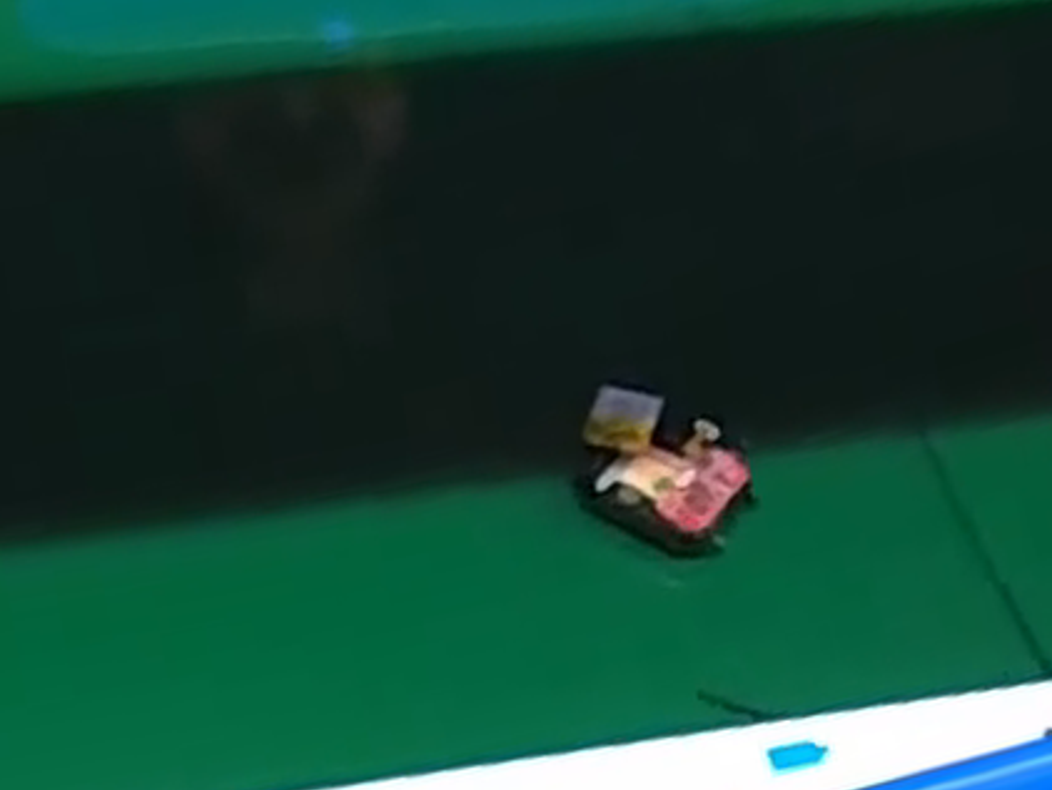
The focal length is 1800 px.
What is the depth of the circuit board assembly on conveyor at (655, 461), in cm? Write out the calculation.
Edges: (585, 419), (752, 499)
Actual span ≈ 5.5 cm
Span in pixels = √((752 - 585)² + (499 - 419)²) = 185 px
Distance from the camera = focal length × actual span / span in pixels = 1800 × 5.5 / 185 = 53.5 cm
